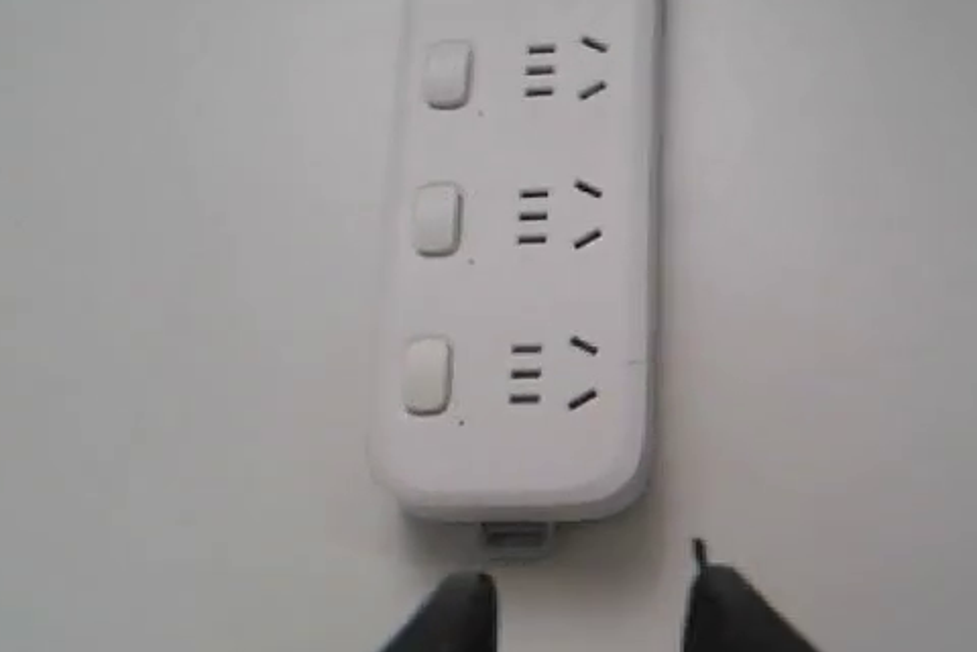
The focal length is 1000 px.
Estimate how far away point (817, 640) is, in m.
0.25
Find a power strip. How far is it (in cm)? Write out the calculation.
Location: (515, 379)
Edge pixels: (387, 240), (653, 251)
Size in the image = sqrt((653 - 387)**2 + (251 - 240)**2) = 266 px
True size ~ 7.0 cm
Distance from the camera = focal length * true size / size in the image = 1000 * 7.0 / 266 = 26.3 cm
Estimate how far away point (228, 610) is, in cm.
27.5
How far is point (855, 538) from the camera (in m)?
0.26
